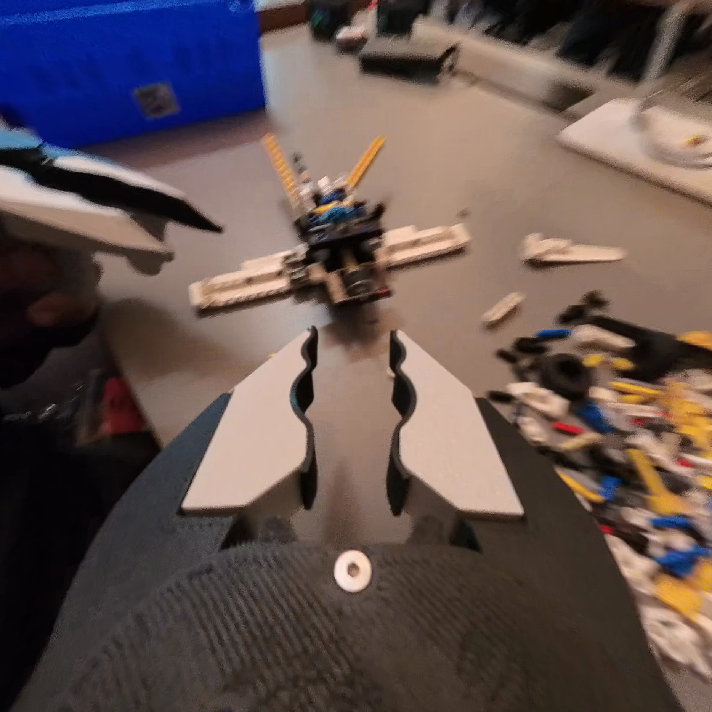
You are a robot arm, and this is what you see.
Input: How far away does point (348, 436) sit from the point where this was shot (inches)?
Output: Its depth is about 7.4 inches.
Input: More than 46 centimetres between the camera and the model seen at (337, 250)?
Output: No
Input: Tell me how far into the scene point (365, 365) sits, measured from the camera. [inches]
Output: 8.4 inches.
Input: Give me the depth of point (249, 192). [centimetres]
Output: It's roughly 31.8 centimetres from the lens.
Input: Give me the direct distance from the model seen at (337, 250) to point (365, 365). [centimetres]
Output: ~8.4 centimetres
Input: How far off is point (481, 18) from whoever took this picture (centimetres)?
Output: Its depth is about 191.4 centimetres.
